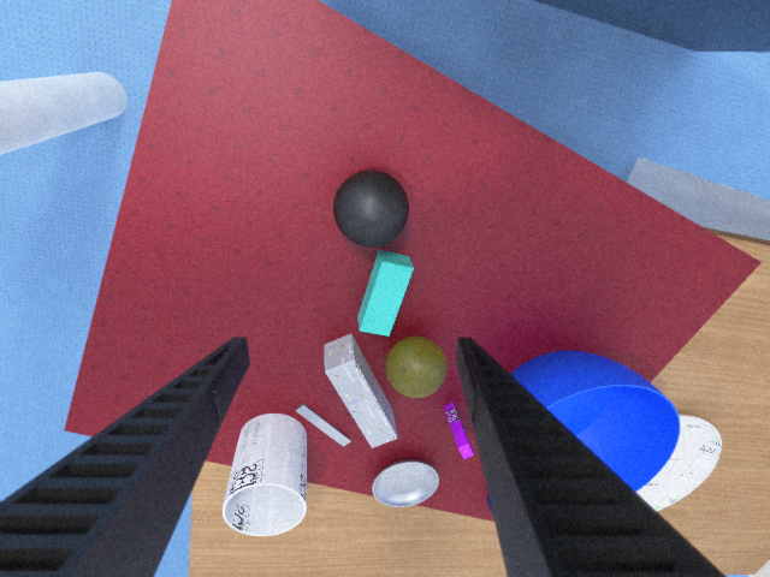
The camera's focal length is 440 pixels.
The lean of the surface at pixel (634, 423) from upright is 17 degrees.
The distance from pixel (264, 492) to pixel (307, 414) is 89 millimetres.
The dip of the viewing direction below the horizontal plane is 60 degrees.
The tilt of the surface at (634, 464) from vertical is 6 degrees.
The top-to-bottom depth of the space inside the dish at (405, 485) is 10 millimetres.
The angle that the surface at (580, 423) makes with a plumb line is 89 degrees.
